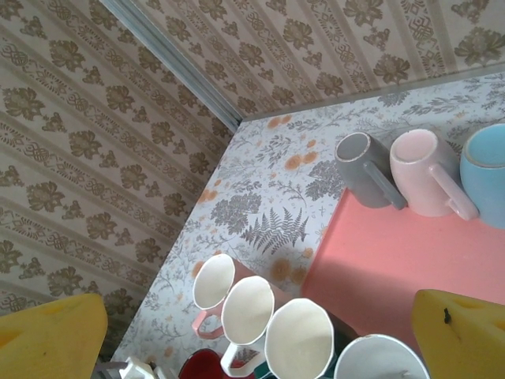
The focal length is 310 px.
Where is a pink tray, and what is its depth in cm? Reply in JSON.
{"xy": [383, 254], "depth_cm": 41.9}
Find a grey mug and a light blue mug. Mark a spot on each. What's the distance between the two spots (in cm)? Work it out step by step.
Grey mug: at (361, 157), depth ≈ 40.3 cm
Light blue mug: at (483, 155), depth ≈ 30.2 cm
Gap across the image ≈ 8.7 cm
Depth gap = 40.3 - 30.2 = 10.1 cm
Total distance = √(gap across the image² + depth gap²) = √(8.7² + 10.1²) = 13.3 cm
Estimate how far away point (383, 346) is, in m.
0.285
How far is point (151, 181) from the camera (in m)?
0.810
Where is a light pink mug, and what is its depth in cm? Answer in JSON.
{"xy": [424, 163], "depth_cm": 34.3}
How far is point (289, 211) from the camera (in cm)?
58.4
